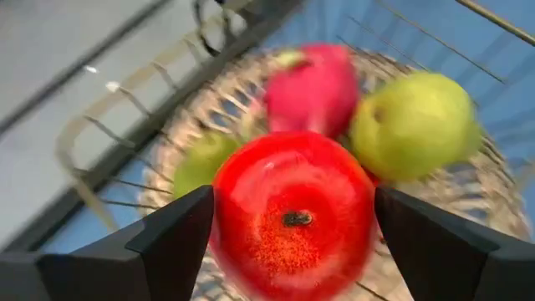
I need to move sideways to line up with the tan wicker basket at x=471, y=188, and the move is 190 millimeters to the right.
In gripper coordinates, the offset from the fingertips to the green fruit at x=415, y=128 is 77 millimeters to the right, 14 millimeters up and 62 millimeters forward.
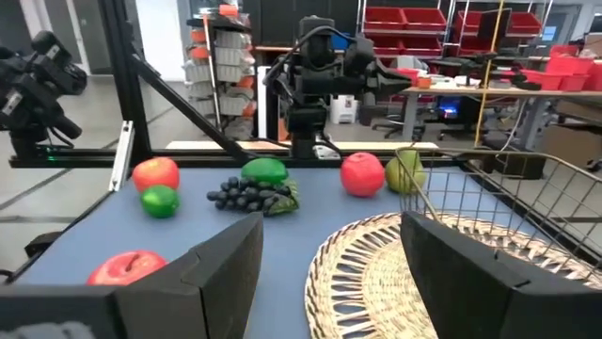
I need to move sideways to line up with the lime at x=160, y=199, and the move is 227 millimeters to the left.
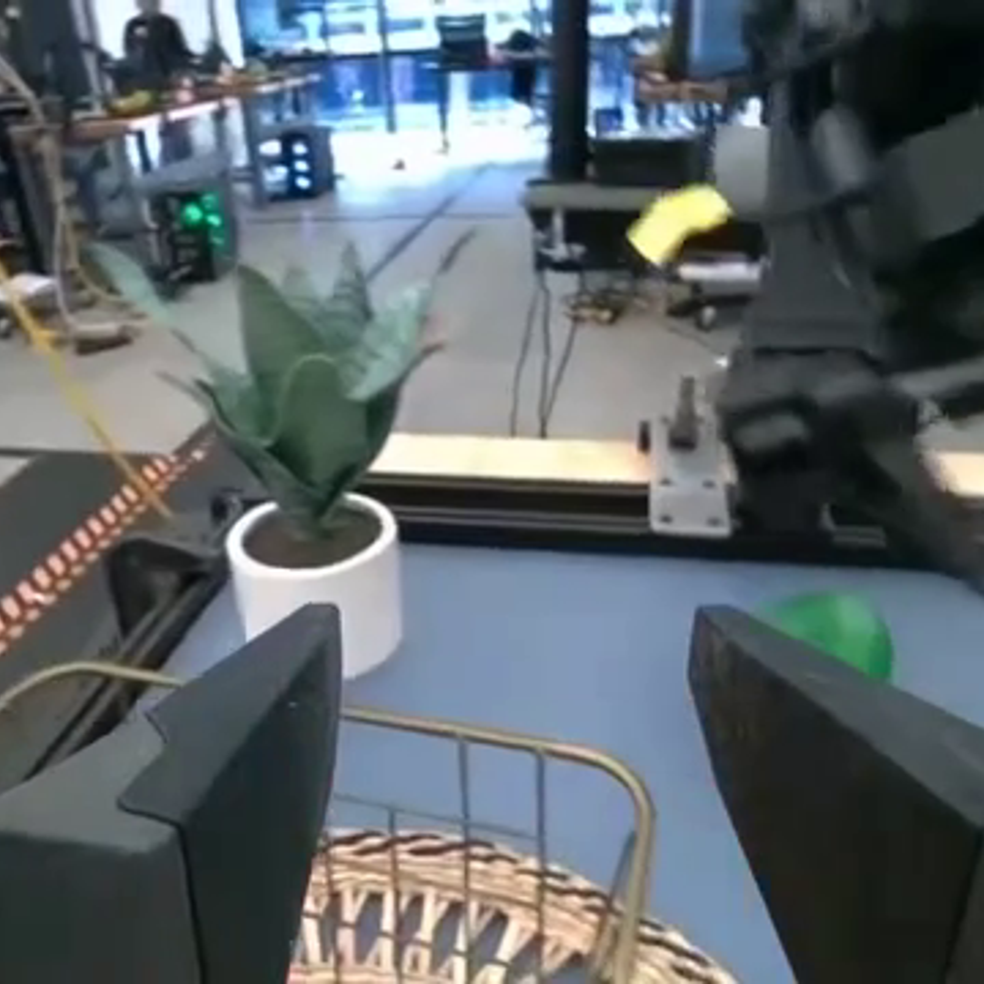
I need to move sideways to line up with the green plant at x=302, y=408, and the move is 70 millimeters to the left.
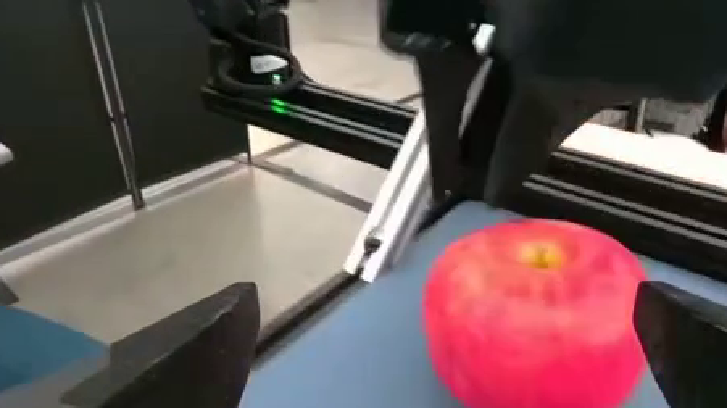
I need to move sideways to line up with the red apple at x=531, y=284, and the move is 29 millimeters to the right.
